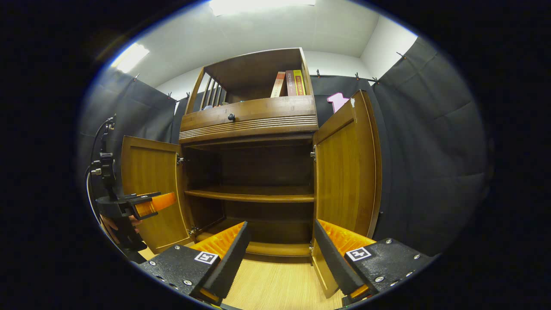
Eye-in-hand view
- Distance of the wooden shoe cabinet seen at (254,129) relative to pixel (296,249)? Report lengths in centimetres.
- about 58.7 cm
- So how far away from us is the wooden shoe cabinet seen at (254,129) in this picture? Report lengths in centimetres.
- about 44.7 cm
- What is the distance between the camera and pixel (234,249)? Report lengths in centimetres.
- about 8.5 cm
